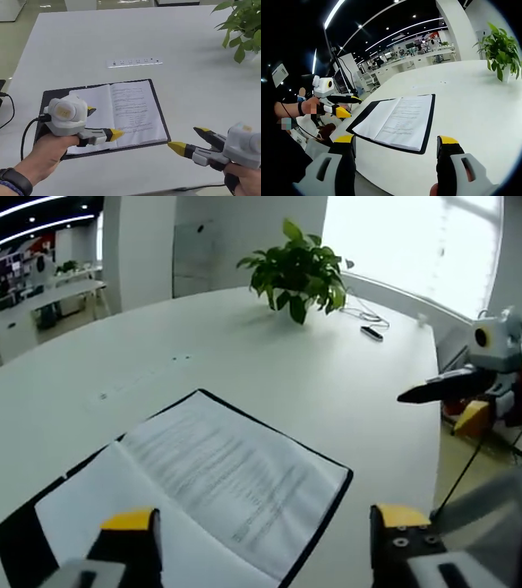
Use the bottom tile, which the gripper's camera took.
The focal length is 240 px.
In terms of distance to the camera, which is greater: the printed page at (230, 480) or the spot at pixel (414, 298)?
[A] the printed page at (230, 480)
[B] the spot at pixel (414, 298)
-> B
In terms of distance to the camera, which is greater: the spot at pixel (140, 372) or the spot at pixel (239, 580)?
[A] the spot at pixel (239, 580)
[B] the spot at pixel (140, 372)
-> B
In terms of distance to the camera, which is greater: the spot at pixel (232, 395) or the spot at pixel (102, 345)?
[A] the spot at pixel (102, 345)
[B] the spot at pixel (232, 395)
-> A
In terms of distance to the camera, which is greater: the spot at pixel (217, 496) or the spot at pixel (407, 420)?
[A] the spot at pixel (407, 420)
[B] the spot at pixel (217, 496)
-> A
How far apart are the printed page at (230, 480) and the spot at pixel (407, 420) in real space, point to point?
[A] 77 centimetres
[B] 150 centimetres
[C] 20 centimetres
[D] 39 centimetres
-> D
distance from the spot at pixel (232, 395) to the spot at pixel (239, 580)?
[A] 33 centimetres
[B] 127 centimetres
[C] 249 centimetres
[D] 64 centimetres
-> A
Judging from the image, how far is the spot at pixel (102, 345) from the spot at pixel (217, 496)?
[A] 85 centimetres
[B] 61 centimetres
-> B
